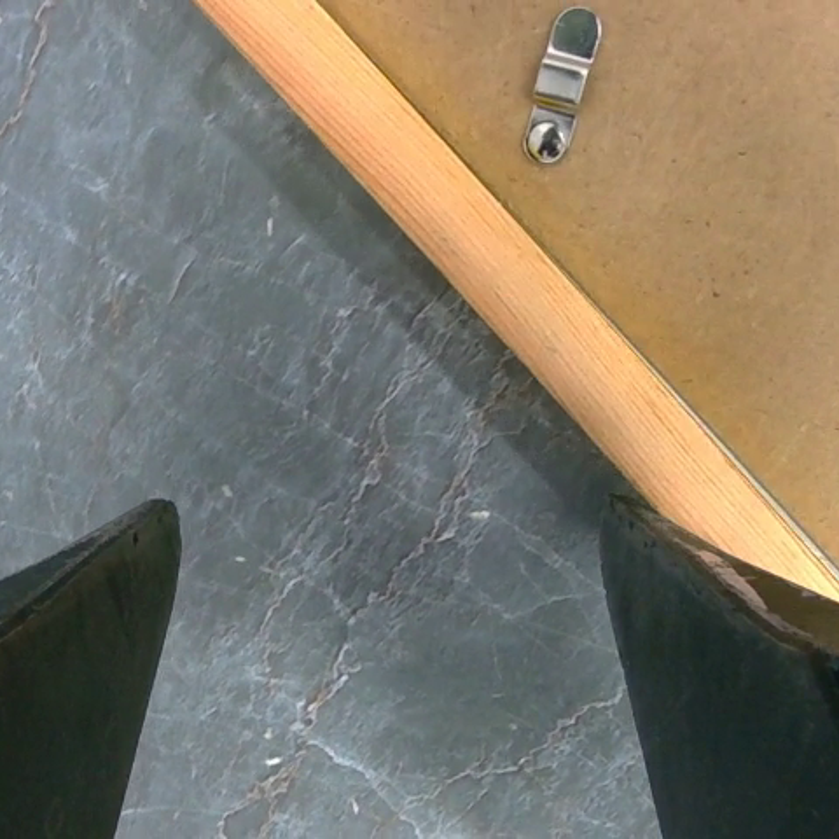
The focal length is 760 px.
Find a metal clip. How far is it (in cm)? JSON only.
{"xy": [556, 97], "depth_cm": 13.5}
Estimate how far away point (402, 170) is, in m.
0.132
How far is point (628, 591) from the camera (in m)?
0.131
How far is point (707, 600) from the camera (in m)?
0.098
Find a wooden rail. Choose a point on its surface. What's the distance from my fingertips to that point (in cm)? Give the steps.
Where the fingertips would meet: at (386, 516), depth ≈ 14.9 cm
Wooden rail: at (518, 298), depth ≈ 13.2 cm
Forward = object depth − fingertip depth = 13.2 − 14.9 = -1.7 cm
Right of the fingertips ≈ 2.3 cm
Down from the fingertips ≈ -4.0 cm
Total distance = √(forward² + right² + down²) = √((-1.7)² + 2.3² + (-4.0)²) = 4.9 cm
